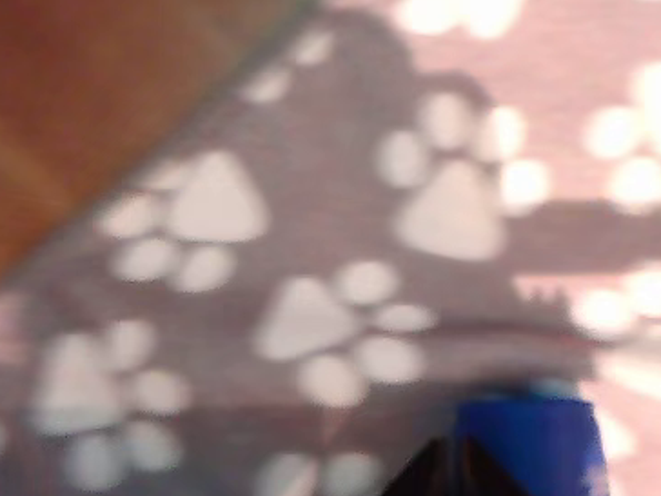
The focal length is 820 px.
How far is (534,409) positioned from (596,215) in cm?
4.6

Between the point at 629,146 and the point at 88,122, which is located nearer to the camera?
the point at 629,146

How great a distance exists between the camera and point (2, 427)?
0.557 ft

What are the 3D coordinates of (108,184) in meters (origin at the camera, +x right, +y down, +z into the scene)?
(-0.046, -0.013, 0.179)

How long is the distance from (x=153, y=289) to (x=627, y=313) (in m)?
0.094

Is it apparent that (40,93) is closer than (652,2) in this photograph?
No

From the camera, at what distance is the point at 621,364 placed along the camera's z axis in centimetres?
14.8

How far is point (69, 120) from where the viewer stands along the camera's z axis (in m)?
0.183

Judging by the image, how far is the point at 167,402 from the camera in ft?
0.530

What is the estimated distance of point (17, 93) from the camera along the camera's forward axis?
18.6cm

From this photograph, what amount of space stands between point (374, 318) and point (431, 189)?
2.8 centimetres

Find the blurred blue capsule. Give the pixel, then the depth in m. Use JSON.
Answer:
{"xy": [556, 467], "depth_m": 0.127}

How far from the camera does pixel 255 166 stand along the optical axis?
0.172m

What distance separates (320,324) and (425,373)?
0.076ft

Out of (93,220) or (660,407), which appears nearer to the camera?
(660,407)

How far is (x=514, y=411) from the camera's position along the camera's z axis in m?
0.132

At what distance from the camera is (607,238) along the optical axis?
0.512ft

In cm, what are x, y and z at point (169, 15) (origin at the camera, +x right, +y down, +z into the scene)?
(-3.4, -4.9, 18.1)
